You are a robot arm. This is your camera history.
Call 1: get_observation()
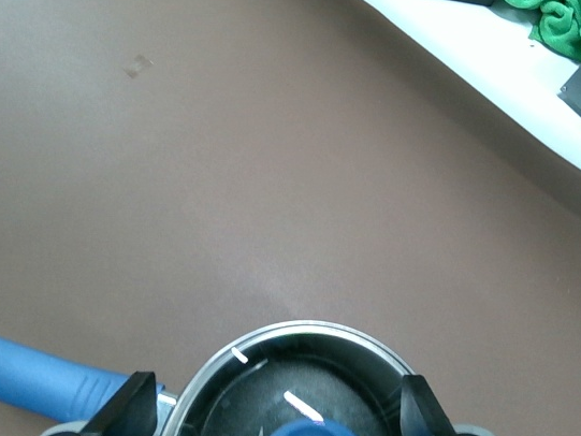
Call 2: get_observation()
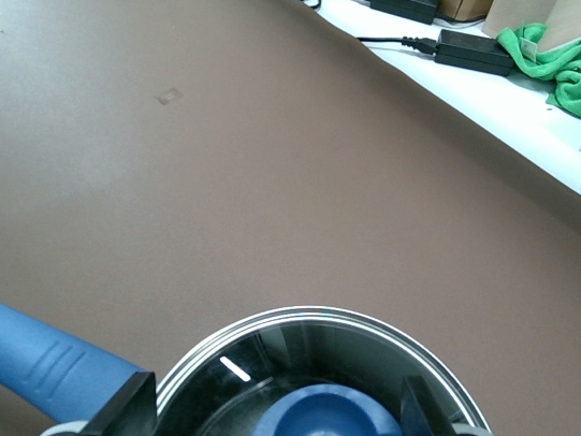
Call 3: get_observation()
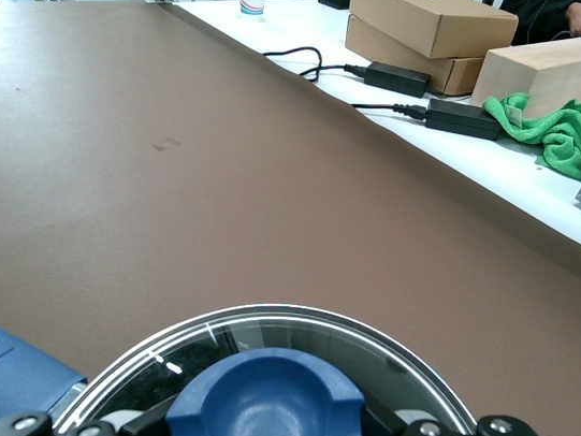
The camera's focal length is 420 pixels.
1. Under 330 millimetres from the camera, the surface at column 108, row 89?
no
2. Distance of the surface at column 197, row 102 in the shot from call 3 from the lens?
Somewhere near 599 millimetres.
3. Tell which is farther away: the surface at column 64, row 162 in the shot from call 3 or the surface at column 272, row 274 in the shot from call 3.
The surface at column 64, row 162 in the shot from call 3 is farther.
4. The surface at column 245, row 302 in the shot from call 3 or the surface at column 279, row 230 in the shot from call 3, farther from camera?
The surface at column 279, row 230 in the shot from call 3 is the farther one.
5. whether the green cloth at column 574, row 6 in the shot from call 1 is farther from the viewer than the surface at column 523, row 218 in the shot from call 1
yes
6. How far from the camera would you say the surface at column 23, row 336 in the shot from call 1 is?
It's about 346 millimetres away.
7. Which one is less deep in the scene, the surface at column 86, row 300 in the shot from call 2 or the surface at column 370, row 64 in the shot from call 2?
The surface at column 86, row 300 in the shot from call 2, I think.
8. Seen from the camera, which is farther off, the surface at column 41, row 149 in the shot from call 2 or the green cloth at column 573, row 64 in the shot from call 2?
Looks like the green cloth at column 573, row 64 in the shot from call 2.
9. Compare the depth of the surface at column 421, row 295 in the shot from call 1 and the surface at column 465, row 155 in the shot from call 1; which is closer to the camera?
The surface at column 421, row 295 in the shot from call 1 is closer to the camera.
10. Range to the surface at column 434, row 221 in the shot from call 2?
Its depth is about 393 millimetres.
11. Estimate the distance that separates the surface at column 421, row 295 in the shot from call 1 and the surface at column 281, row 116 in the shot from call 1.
Around 233 millimetres.
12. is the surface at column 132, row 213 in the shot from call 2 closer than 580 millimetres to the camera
yes
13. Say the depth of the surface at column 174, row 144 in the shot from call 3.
The camera is 502 millimetres from the surface at column 174, row 144 in the shot from call 3.
